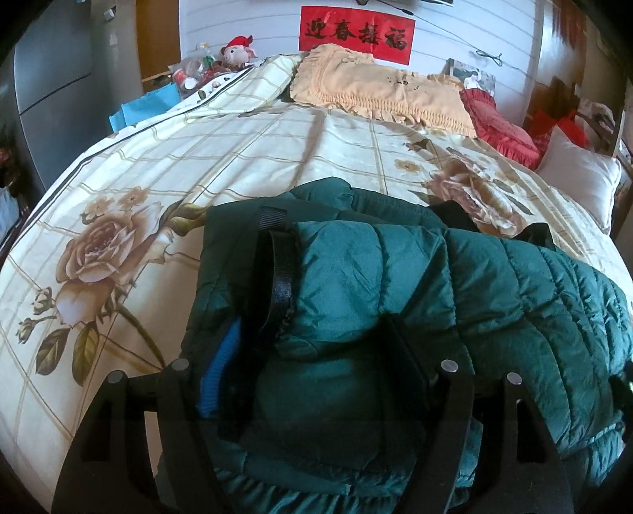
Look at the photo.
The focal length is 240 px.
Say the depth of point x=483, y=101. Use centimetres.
About 69.8 cm
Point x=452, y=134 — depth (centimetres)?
About 64.2 cm
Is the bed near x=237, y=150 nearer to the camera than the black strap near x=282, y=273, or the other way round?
The black strap
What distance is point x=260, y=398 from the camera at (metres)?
About 0.085 m
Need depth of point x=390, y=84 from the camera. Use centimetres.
About 64.6 cm
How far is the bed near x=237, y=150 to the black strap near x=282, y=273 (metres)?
About 0.316 m
